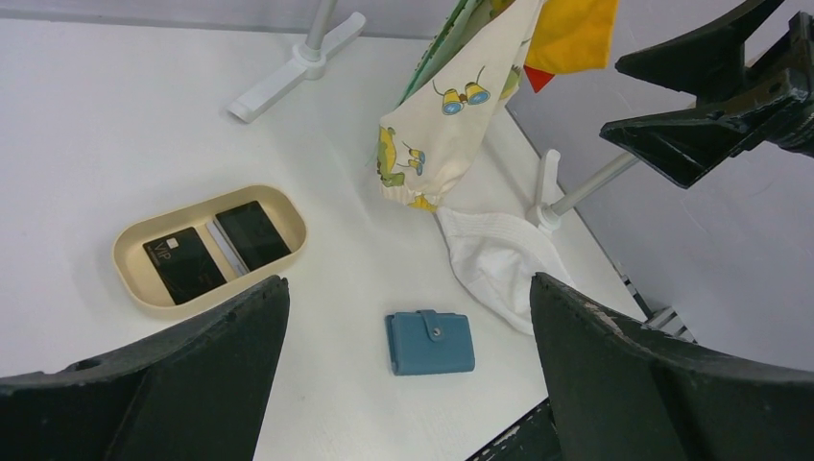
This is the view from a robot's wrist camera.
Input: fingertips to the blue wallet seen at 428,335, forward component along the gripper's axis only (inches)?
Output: Still 6 inches.
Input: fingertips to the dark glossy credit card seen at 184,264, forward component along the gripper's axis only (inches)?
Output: Still 7 inches.
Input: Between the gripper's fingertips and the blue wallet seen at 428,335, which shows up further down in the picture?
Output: In the picture, the blue wallet seen at 428,335 appears further down.
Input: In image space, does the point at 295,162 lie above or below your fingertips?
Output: In the camera image, the point at 295,162 is above the fingertips.
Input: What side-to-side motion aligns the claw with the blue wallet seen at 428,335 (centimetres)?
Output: It comes to 2 centimetres right.
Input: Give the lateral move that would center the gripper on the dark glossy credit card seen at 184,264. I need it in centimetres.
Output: It comes to 24 centimetres left.
